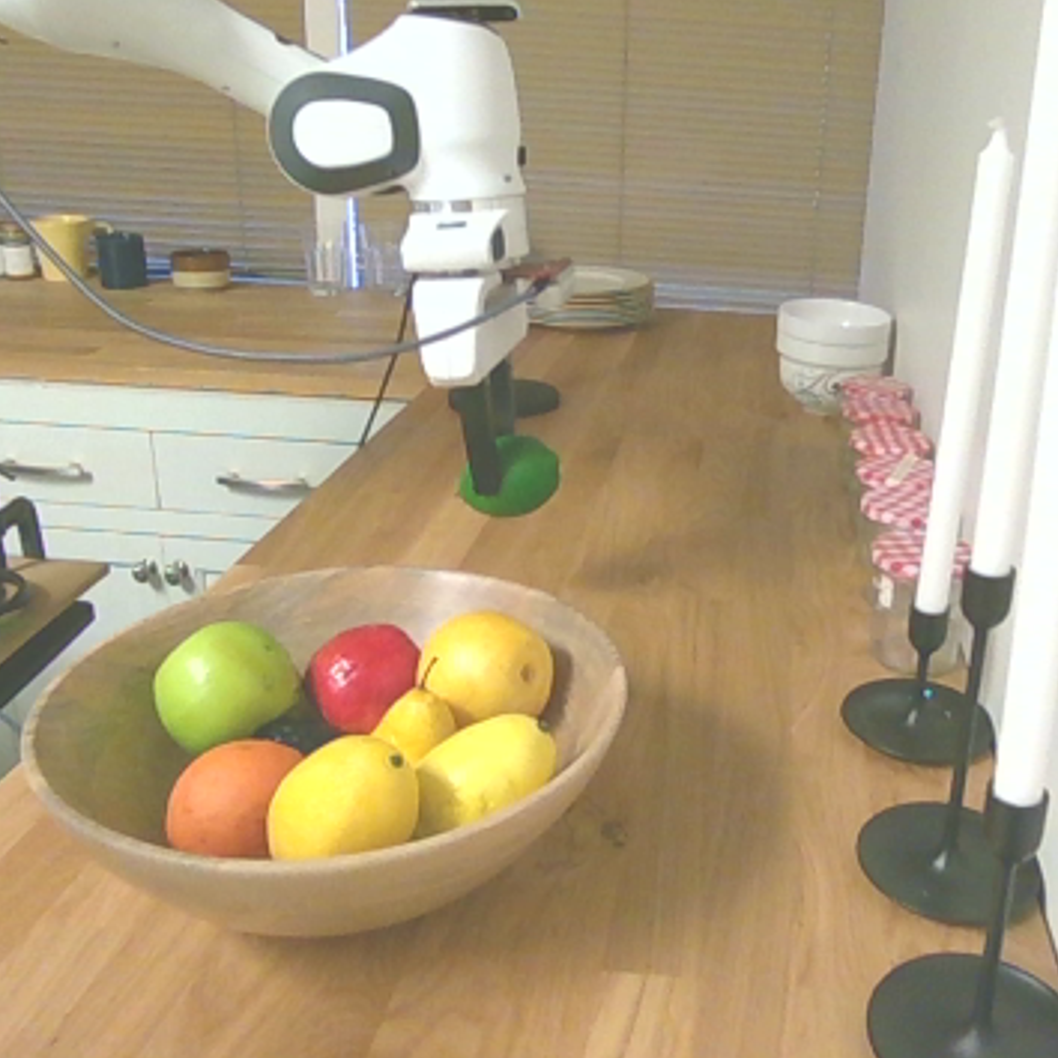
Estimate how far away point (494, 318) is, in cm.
88.0
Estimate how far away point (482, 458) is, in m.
0.900
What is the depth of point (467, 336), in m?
0.809
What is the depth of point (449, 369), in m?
0.815
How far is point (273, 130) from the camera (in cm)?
82.5
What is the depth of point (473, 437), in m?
0.892
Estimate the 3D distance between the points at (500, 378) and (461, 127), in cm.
20.7
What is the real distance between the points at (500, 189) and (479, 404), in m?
0.159
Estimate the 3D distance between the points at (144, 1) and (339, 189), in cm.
20.0
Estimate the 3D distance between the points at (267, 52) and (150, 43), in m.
0.084
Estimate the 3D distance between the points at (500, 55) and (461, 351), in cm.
21.7
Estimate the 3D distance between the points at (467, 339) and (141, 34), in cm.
34.4
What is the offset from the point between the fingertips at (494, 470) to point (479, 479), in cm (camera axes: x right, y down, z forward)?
-0.7, 0.6, -3.1
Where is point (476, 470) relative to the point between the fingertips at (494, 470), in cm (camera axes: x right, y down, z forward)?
-0.8, -0.1, -3.4
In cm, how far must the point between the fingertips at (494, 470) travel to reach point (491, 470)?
3.6
